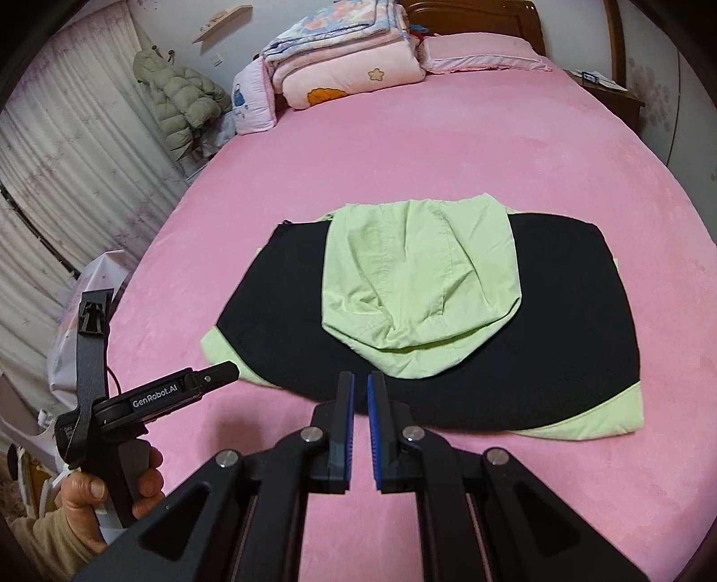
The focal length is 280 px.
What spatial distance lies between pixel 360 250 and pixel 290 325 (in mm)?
141

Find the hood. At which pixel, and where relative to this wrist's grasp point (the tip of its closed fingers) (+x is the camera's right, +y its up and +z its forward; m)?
(421, 273), offset (0.076, 0.080, 0.207)

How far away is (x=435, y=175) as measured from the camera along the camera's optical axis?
45.7cm

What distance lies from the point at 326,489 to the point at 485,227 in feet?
1.183

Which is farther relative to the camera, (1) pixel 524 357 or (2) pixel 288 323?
(2) pixel 288 323

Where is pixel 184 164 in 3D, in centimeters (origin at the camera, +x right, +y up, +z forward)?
(-127.6, 104.9, 148.7)

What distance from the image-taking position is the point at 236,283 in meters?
0.476

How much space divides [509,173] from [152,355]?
806 mm

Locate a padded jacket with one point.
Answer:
(183, 98)

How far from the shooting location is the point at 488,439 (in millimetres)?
222

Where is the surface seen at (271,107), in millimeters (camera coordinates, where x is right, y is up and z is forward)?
(-410, 930, 967)

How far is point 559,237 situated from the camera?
0.933 feet

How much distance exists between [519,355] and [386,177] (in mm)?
412

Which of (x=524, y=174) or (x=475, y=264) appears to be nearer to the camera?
(x=475, y=264)

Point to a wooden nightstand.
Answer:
[614, 98]

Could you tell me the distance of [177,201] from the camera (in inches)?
62.25

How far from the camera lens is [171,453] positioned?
1.074 ft

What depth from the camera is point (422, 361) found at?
284 millimetres

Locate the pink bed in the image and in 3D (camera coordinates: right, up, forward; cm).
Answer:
(537,148), at (37.8, 34.0, 41.7)

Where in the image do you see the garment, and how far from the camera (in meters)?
(448, 358), 0.274 meters

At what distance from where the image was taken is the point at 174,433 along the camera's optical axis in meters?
0.345

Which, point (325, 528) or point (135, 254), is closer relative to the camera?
point (325, 528)

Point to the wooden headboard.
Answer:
(471, 17)
